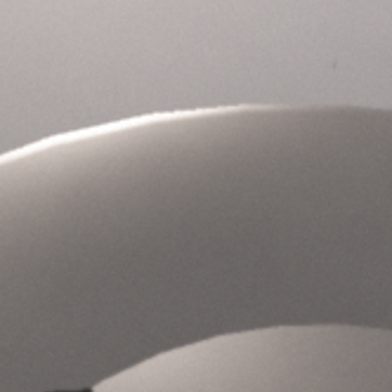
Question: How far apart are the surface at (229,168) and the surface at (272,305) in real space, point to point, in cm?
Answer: 3.3

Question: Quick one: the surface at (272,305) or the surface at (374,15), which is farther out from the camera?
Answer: surface at (374,15)

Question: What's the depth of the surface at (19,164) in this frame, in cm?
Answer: 21.9

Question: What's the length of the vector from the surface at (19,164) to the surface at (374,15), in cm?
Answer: 12.4

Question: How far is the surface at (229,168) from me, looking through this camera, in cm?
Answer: 22.4

